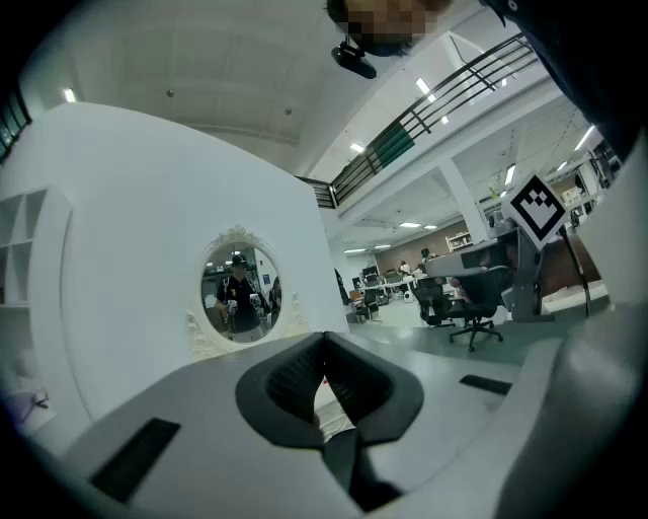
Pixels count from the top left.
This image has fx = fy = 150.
Operator: Farther one, point (x=216, y=350) or point (x=335, y=285)? Format: JSON
Robot: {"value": "point (x=335, y=285)"}
Operator: Is point (x=205, y=227) less than 51 cm away from where the picture was taken? Format: JSON
Robot: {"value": false}
Operator: Let me know the depth of point (x=279, y=271). Use cm. Format: JSON
Robot: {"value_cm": 97.3}
Operator: Need the closer of point (x=266, y=308) and point (x=299, y=221) to the camera. Format: JSON
Robot: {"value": "point (x=266, y=308)"}
